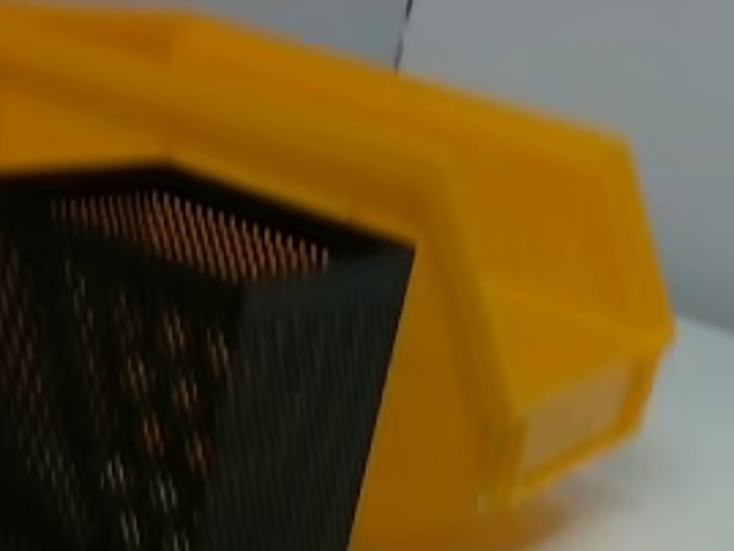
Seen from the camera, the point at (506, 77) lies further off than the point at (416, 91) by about 35.9 centimetres.
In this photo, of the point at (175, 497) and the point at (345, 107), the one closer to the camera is the point at (175, 497).
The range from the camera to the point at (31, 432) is 33.7 centimetres.
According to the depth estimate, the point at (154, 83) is 46.9 centimetres from the camera.
